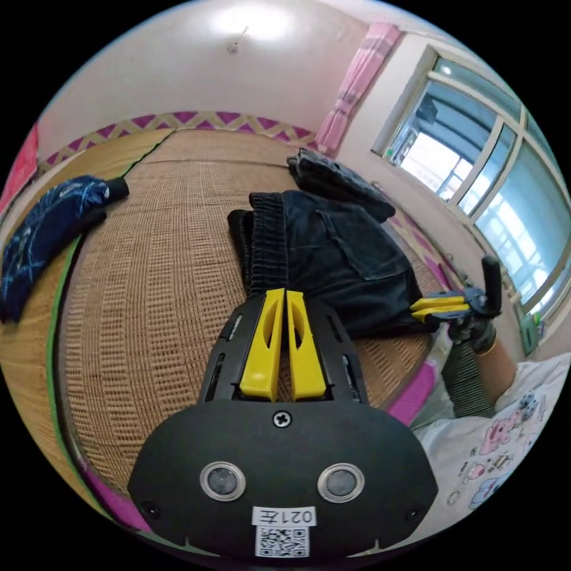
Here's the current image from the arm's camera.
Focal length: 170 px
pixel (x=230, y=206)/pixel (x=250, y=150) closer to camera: pixel (x=230, y=206)
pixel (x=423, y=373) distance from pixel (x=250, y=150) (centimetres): 115.7
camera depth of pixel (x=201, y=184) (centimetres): 35.6
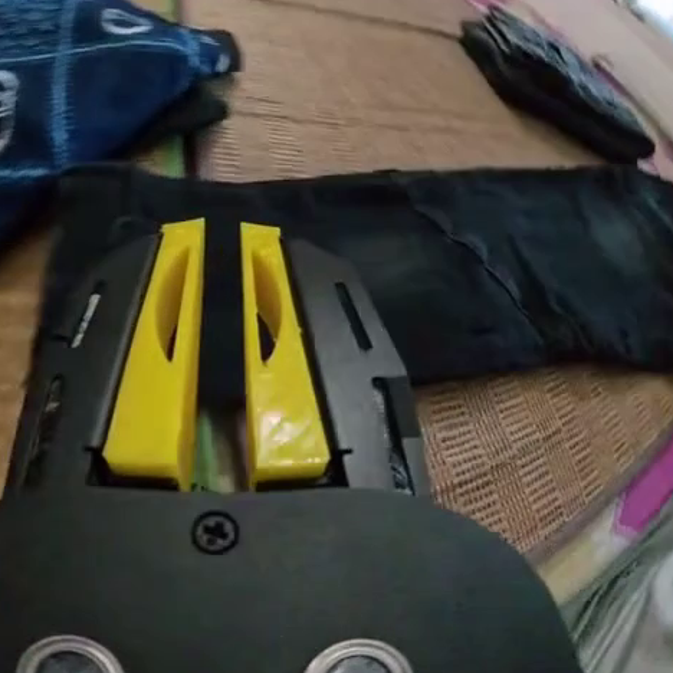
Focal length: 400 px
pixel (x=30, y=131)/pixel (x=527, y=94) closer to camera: pixel (x=30, y=131)
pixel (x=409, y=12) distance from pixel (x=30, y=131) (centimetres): 95.6
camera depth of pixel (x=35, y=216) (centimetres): 23.9
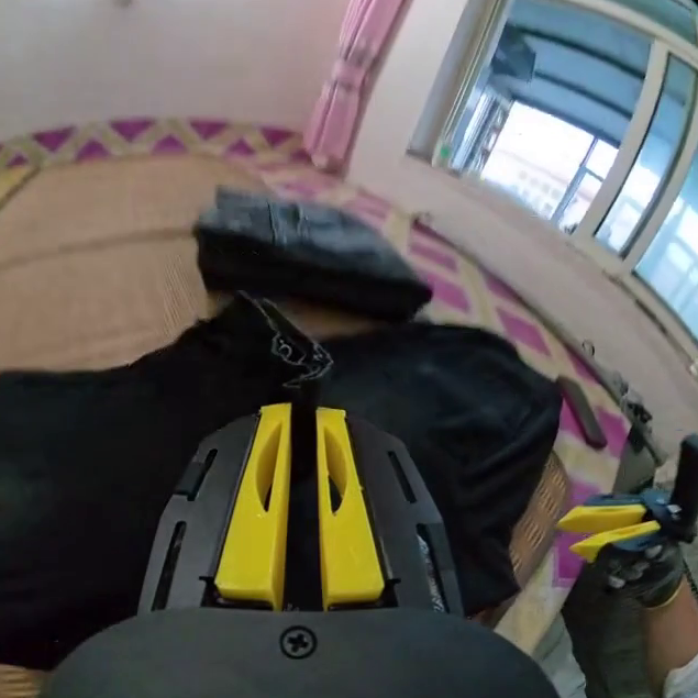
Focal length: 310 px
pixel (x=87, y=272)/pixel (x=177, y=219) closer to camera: pixel (x=87, y=272)
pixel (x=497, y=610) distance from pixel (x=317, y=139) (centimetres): 219.9
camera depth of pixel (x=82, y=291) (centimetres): 41.8
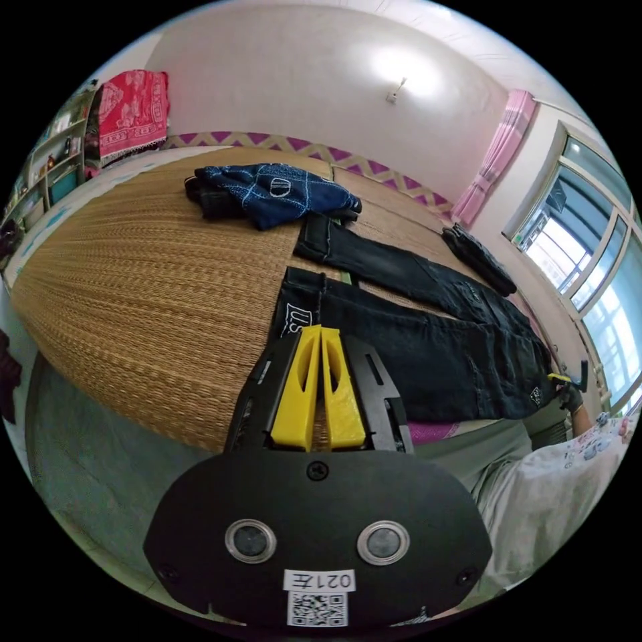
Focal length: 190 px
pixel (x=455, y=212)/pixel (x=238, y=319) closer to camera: pixel (x=238, y=319)
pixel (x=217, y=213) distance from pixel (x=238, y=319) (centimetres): 27.3
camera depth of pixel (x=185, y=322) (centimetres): 18.0
